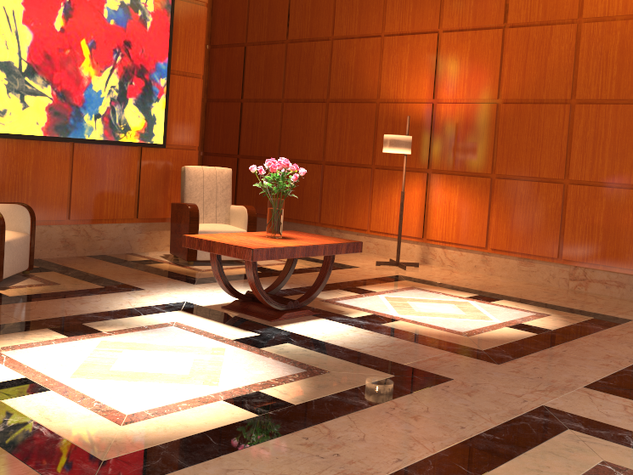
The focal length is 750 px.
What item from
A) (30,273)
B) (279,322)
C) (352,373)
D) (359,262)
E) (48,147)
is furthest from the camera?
(359,262)

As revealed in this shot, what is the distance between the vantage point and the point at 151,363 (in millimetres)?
4032

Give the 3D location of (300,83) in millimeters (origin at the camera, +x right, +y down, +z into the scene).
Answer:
(-214, -2046, 9906)

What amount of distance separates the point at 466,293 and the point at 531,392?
2.93 meters

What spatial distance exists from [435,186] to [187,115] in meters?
2.91

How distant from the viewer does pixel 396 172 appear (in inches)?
353

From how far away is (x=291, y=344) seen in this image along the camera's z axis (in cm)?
466

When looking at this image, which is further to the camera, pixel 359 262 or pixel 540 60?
pixel 359 262

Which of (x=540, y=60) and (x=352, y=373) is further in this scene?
(x=540, y=60)

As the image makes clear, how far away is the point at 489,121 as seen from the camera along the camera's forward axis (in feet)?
26.7

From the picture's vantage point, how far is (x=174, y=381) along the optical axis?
12.3ft

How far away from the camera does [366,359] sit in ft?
14.6

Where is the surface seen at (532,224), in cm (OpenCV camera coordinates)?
(222, -14, 788)

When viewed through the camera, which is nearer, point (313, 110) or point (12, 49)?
point (12, 49)

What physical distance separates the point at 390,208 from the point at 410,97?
134cm

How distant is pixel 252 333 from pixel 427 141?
14.8 feet

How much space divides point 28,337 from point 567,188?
5.44 metres

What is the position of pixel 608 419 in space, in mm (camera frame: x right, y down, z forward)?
(1395, 864, 3733)

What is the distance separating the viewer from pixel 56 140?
694 centimetres

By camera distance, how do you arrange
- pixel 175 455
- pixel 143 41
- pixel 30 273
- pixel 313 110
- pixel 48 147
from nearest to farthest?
1. pixel 175 455
2. pixel 30 273
3. pixel 48 147
4. pixel 143 41
5. pixel 313 110

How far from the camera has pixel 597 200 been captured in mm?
7432

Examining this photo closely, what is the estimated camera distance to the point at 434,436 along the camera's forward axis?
10.9ft

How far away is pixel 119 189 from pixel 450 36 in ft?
13.2
